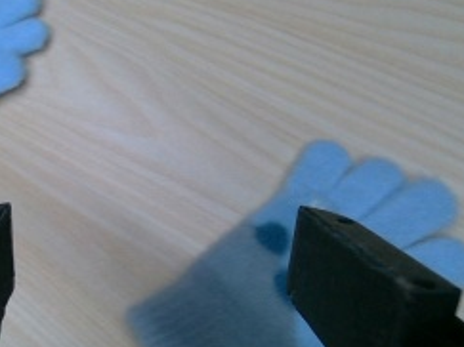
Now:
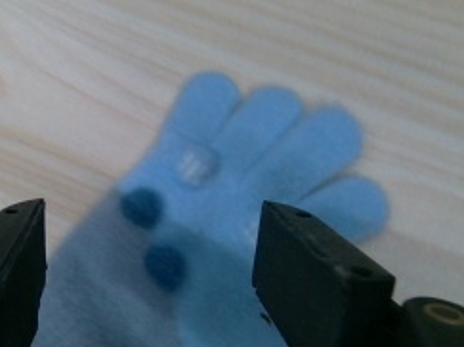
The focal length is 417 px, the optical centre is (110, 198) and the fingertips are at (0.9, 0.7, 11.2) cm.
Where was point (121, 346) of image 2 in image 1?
out of view
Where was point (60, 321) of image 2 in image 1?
[194, 323]
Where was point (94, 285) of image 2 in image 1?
[227, 295]
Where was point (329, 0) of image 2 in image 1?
[425, 98]
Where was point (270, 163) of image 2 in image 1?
[378, 216]
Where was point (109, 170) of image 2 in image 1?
[238, 207]
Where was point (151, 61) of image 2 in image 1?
[277, 126]
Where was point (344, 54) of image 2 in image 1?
[439, 140]
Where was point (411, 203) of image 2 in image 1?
out of view
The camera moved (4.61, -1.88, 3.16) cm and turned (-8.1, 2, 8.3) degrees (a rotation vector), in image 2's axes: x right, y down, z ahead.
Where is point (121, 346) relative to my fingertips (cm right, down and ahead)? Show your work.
Match in image 1: out of view, so can't triangulate
Depth: about 12.5 cm
Right of the camera = (x - centre x) * depth / focal length = (121 - 110) * 12.5 / 417 = 0.3 cm
Down from the camera = (y - centre y) * depth / focal length = (346 - 198) * 12.5 / 417 = 4.4 cm
From the fingertips = (right, down, depth) - fingertips = (0.3, 4.4, 12.5) - (0.9, 0.7, 11.2) = (-0.6, 3.7, 1.3) cm
Would closing now pinch that exact spot? no
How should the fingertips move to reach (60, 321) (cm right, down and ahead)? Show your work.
Match in image 1: (194, 323)
Lens distortion: small
Without the rotation = (194, 323) rotated by (8.1, -2, -8.3) degrees = (189, 249)
Disparity in x = 189 - 60 = 129 px
Pixels from centre = 189 - 110 = 79 px
Depth = (focal length * move right - pixels from centre * move ahead) / disparity = (417 * 4.61 - 79 * 3.16) / 129 = (1922.37 - 249.64) / 129 = 1672.73 / 129 = 13.0 cm
Right of the camera = (x - centre x) * depth / focal length = (60 - 110) * 13.0 / 417 = -1.6 cm
Down from the camera = (y - centre y) * depth / focal length = (321 - 198) * 13.0 / 417 = 3.8 cm
From the fingertips = (right, down, depth) - fingertips = (-1.6, 3.8, 13.0) - (0.9, 0.7, 11.2) = (-2.5, 3.1, 1.8) cm
Would closing now pinch that exact spot? no
